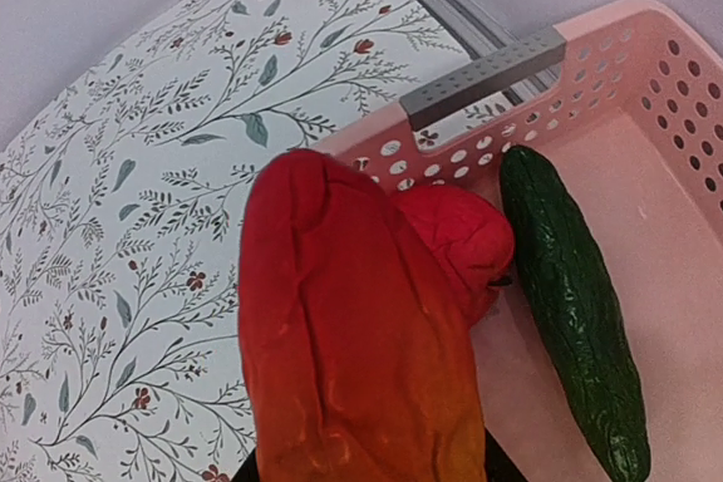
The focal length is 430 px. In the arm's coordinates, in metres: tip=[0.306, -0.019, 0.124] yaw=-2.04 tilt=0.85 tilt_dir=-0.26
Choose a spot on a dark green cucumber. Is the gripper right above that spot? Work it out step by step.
Dark green cucumber: pixel (573, 298)
Spot straight below the gripper: (378, 442)
Offset right in the picture ≈ 0.067 m
Offset up in the picture ≈ 0.044 m
Picture right, in the arm's axes = (cos(yaw), sin(yaw)) = (cos(-2.04), sin(-2.04)) = (-0.452, -0.892)
Picture up, in the arm's axes = (-sin(yaw), cos(yaw)) = (0.892, -0.452)
Move = offset right × picture right + offset up × picture up = 0.067 × (-0.452, -0.892) + 0.044 × (0.892, -0.452) = (0.009, -0.080) m
New position = tip + move = (0.306, -0.019) + (0.009, -0.080) = (0.315, -0.099) m
Length of the move = √(0.009² + (-0.080)²) = 0.081 m
Lined up (within 0.02 m)? 0.081 ≥ 0.02, so no
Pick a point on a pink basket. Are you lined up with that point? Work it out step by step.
Pink basket: pixel (653, 132)
Spot straight below the gripper: (378, 442)
Offset right in the picture ≈ 0.145 m
Offset up in the picture ≈ 0.139 m
Picture right, in the arm's axes = (cos(yaw), sin(yaw)) = (cos(-2.04), sin(-2.04)) = (-0.452, -0.892)
Picture up, in the arm's axes = (-sin(yaw), cos(yaw)) = (0.892, -0.452)
Move = offset right × picture right + offset up × picture up = 0.145 × (-0.452, -0.892) + 0.139 × (0.892, -0.452) = (0.058, -0.192) m
New position = tip + move = (0.306, -0.019) + (0.058, -0.192) = (0.364, -0.211) m
Length of the move = √(0.058² + (-0.192)²) = 0.201 m
Lined up (within 0.02 m)? 0.201 ≥ 0.02, so no
